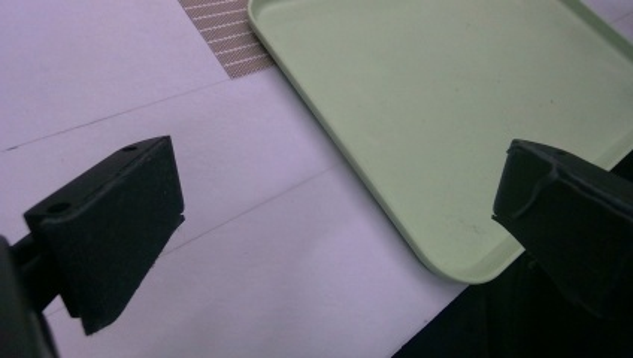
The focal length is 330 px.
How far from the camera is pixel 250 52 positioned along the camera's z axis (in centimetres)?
24.2

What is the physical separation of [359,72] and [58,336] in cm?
23.9

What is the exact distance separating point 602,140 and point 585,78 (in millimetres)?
80

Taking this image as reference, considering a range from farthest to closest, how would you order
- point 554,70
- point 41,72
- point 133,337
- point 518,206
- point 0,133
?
point 554,70, point 41,72, point 0,133, point 133,337, point 518,206

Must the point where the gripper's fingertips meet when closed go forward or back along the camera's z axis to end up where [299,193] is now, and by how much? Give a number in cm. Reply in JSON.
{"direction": "forward", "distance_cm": 9.1}

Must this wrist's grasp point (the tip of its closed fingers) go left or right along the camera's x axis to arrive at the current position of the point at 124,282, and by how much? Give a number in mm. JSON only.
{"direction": "left", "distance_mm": 45}

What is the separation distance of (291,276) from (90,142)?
0.449 feet

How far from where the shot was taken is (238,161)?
199 mm

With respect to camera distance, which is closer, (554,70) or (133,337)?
(133,337)

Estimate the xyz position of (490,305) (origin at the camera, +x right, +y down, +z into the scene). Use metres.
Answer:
(0.105, 0.076, 0.194)

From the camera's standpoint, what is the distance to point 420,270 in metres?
0.20

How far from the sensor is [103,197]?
6.1cm

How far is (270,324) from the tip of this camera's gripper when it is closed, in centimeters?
9.9

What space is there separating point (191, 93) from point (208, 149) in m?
0.04

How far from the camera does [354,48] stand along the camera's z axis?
0.872 feet

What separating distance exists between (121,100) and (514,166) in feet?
0.69

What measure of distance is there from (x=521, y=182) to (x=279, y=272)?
0.420 feet

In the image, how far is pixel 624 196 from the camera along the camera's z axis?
0.201 ft

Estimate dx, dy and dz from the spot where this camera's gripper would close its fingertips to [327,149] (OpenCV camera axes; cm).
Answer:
(0.3, -1.5, 11.1)

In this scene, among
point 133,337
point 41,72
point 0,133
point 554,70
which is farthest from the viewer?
point 554,70

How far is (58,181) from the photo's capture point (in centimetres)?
16.9

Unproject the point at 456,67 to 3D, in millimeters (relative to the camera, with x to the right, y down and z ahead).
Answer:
(123, -99, 285)

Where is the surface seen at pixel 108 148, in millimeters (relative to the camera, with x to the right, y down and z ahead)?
(-119, -18, 183)

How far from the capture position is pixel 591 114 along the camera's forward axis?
0.30 meters

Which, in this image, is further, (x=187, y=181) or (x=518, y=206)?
(x=187, y=181)

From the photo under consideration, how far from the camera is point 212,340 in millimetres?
153
